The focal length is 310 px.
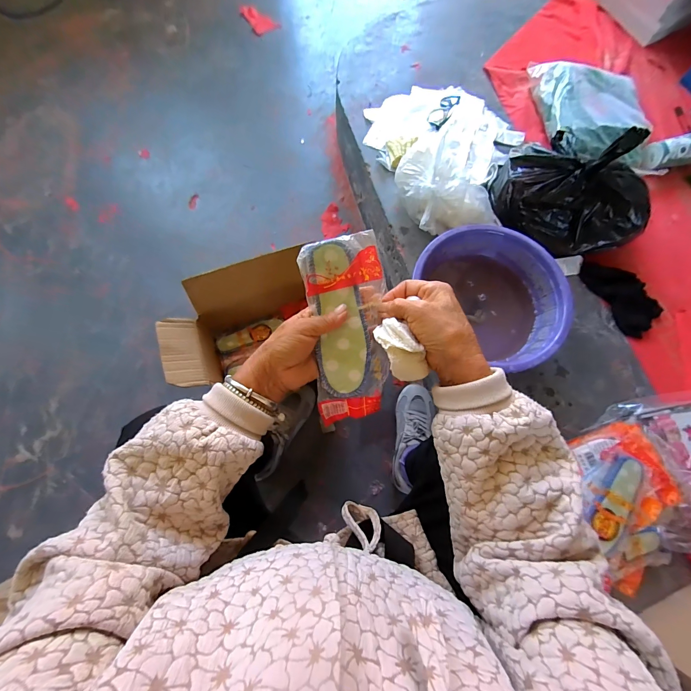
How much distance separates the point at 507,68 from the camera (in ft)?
2.911

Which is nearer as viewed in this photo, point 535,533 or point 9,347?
point 535,533

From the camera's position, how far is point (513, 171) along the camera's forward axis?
659 millimetres

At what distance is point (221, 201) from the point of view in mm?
978

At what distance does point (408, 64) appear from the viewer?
2.963 feet

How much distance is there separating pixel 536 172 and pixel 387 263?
36.1cm

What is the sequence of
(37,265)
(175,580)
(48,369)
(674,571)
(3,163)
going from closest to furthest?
(175,580), (674,571), (48,369), (37,265), (3,163)

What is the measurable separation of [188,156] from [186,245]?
37.8 cm

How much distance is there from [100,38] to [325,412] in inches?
72.93

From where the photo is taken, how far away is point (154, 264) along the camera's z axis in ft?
2.906

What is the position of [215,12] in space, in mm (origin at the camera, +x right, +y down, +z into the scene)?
(-550, -1405, 1307)

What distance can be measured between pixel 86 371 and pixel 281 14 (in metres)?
1.577

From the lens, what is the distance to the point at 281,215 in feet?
3.152

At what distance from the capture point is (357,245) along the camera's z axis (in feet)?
1.050

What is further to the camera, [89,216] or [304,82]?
[304,82]

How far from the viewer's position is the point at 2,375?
766 millimetres

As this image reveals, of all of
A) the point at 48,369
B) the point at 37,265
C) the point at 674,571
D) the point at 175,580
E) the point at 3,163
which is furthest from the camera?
the point at 3,163

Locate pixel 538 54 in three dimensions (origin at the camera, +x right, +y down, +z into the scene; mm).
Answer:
(559, -842, 897)

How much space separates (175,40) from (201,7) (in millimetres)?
249

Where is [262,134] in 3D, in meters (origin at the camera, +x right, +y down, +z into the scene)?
(-0.291, -0.734, 1.079)

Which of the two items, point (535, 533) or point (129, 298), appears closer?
point (535, 533)

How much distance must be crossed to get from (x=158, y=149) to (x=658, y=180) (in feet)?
4.773

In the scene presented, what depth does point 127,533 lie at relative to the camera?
0.230 metres
